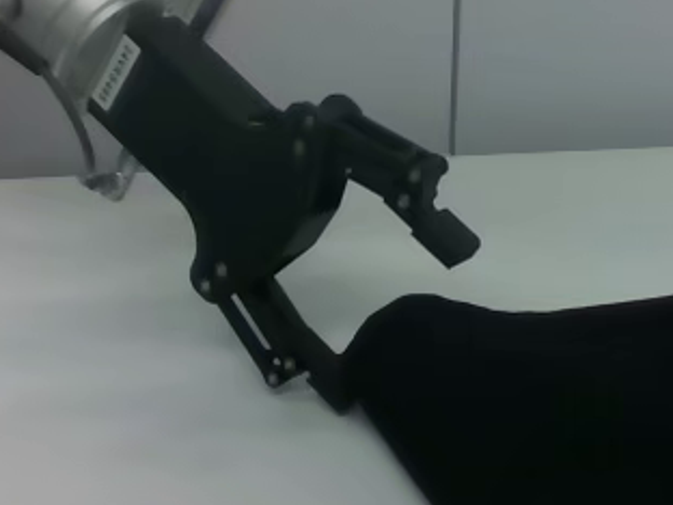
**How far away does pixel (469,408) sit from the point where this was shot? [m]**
approx. 0.459 metres

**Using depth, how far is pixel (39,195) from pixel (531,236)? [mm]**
approx. 253 millimetres

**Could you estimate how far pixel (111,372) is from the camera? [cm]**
approx. 49.9 centimetres

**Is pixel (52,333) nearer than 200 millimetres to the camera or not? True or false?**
false

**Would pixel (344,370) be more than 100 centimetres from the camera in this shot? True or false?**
false

